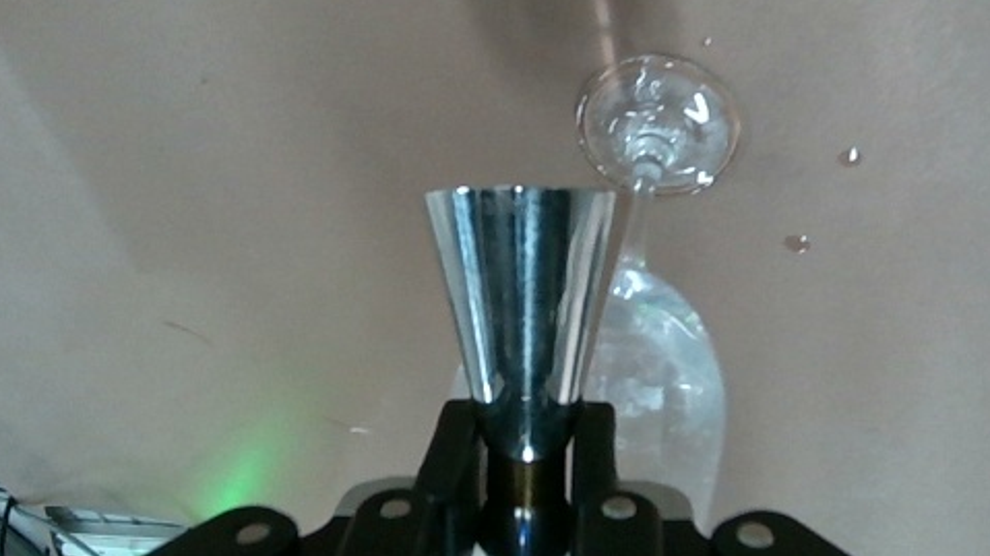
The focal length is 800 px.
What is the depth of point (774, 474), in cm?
47.0
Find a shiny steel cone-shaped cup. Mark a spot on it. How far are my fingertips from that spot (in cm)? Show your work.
Where the fingertips would meet: at (526, 481), depth: about 16.4 cm
Shiny steel cone-shaped cup: at (526, 253), depth: about 13.7 cm
Ahead = object depth - fingertip depth = 13.7 - 16.4 = -2.7 cm
Right of the fingertips: about 0.2 cm
Down from the fingertips: about -4.9 cm
Distance = sqrt(ahead^2 + right^2 + down^2) = sqrt((-2.7)^2 + 0.2^2 + (-4.9)^2) = 5.6 cm
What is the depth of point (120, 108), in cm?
39.5
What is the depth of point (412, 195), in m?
0.391
